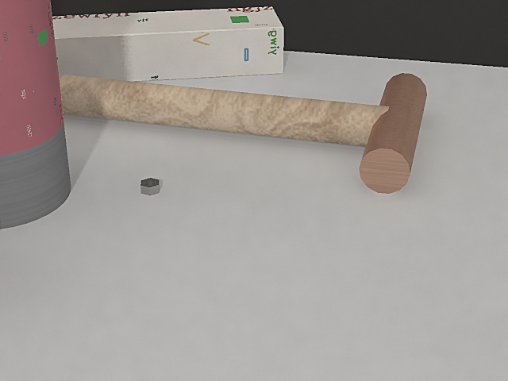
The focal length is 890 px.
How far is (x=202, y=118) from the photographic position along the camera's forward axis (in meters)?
0.532

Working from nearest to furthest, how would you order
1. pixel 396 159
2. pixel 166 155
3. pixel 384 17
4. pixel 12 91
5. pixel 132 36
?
1. pixel 12 91
2. pixel 396 159
3. pixel 166 155
4. pixel 132 36
5. pixel 384 17

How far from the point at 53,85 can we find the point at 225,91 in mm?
125

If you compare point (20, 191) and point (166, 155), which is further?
point (166, 155)

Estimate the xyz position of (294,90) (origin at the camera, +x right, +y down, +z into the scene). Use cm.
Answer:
(2.8, -6.8, 60.3)

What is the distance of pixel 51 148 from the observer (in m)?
0.448

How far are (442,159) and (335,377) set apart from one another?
0.663 feet

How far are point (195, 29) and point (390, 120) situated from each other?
17.4 centimetres

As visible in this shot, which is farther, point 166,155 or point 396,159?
point 166,155

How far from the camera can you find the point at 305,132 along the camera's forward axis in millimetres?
520

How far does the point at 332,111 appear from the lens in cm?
51.5

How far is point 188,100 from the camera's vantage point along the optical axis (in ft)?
1.747

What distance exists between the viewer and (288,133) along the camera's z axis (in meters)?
0.524

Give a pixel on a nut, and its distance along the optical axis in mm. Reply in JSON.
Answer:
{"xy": [150, 186], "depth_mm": 473}

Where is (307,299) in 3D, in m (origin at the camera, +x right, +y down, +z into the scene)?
(0.024, 0.048, 0.393)

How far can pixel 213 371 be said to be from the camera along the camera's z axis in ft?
1.153

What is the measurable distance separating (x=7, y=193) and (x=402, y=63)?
1.065 feet

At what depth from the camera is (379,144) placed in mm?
471
